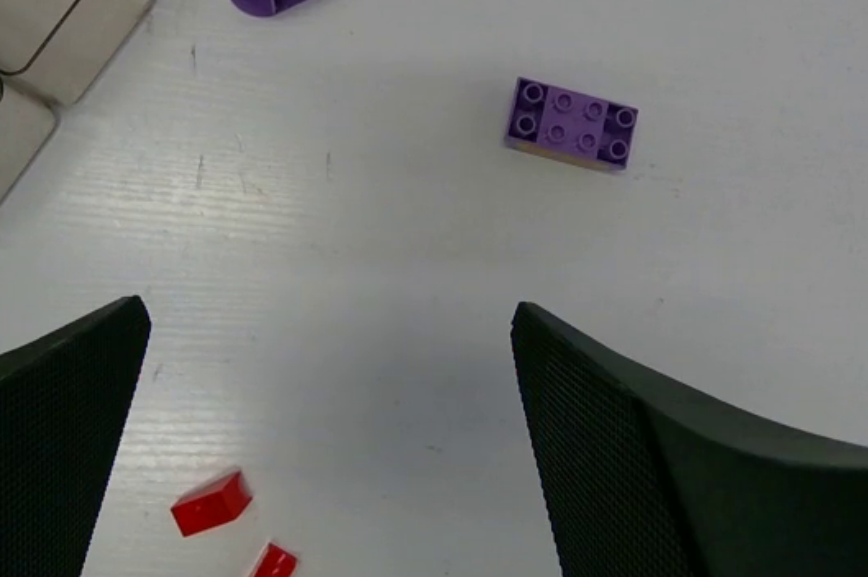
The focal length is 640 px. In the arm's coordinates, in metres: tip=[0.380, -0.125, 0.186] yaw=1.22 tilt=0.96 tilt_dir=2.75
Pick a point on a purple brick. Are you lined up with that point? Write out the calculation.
Purple brick: at (571, 125)
Spot straight below the gripper: (318, 298)
Offset right in the image ~ 0.121 m
Offset up in the image ~ 0.085 m
Image right, in the arm's axes = (cos(yaw), sin(yaw)) = (cos(1.22), sin(1.22)) = (0.344, 0.939)
Image up, in the arm's axes = (-sin(yaw), cos(yaw)) = (-0.939, 0.344)
Move = offset right * image right + offset up * image up = 0.121 * (0.344, 0.939) + 0.085 * (-0.939, 0.344) = (-0.038, 0.143) m
Target = tip + move = (0.380, -0.125) + (-0.038, 0.143) = (0.342, 0.018) m
Length of the move = sqrt((-0.038)**2 + 0.143**2) = 0.148 m
Lined up (within 0.02 m)? 0.148 >= 0.02, so no
